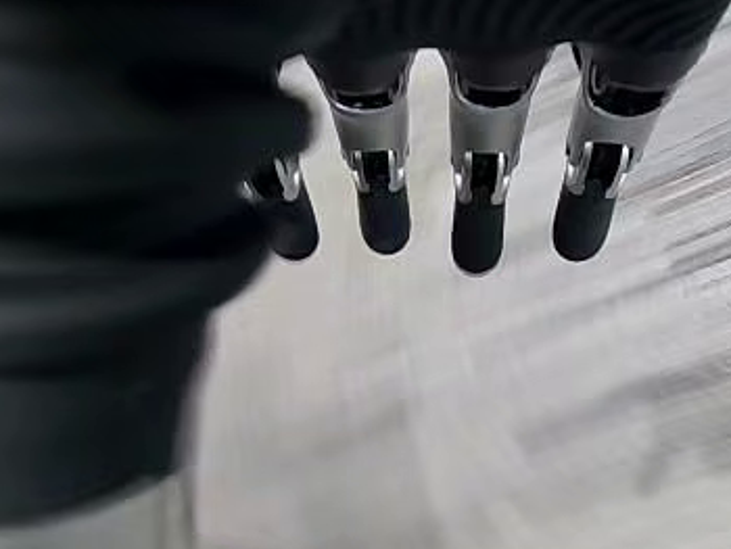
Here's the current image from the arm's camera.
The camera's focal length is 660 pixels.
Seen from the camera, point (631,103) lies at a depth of 12.3 centimeters.
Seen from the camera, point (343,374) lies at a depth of 81.9 centimeters.
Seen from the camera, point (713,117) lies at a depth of 75.3 centimeters.
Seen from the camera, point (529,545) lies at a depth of 59.4 centimeters.
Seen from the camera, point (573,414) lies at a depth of 64.3 centimeters.
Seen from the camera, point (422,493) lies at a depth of 68.0 centimeters.
